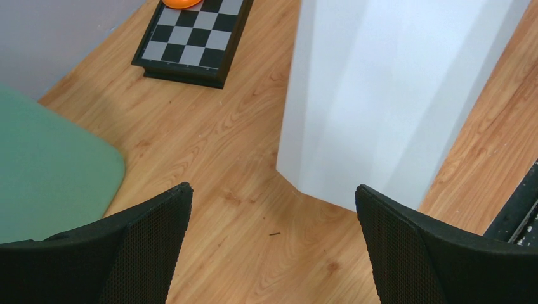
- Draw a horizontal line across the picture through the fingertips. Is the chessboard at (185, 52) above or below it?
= above
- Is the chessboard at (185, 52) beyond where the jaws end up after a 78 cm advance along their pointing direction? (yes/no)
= no
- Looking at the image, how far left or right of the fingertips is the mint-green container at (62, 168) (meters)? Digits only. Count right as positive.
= -0.251
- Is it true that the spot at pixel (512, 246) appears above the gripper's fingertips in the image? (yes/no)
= no
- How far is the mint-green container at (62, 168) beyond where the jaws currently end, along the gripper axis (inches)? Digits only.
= 4.2
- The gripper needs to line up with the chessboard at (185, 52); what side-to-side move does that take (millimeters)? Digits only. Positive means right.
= -152
